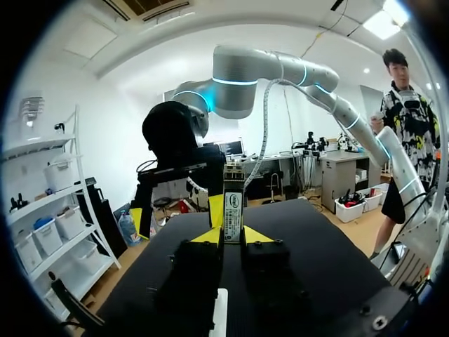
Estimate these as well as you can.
Report the depth value at the module. Give it in cm. No need to be exact.
10 centimeters
Is the breadth of the module smaller than 3 centimeters?
yes
